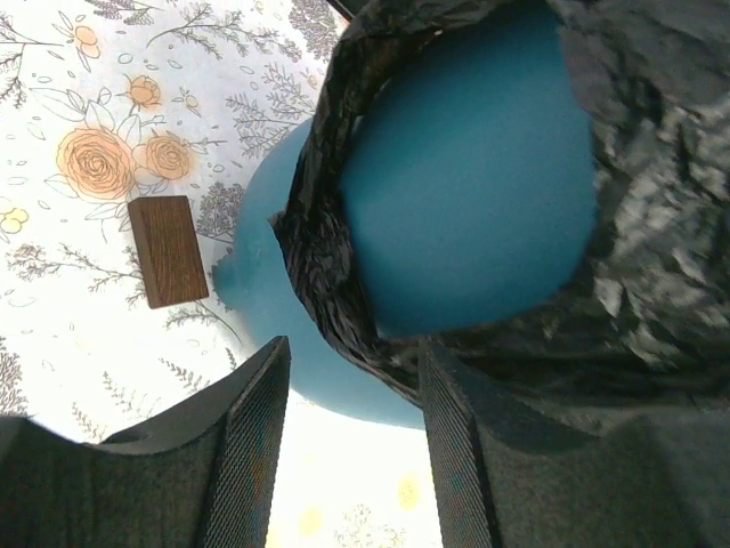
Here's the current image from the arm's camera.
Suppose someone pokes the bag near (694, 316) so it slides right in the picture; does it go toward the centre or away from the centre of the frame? away from the centre
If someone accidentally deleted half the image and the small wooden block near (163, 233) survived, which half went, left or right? right
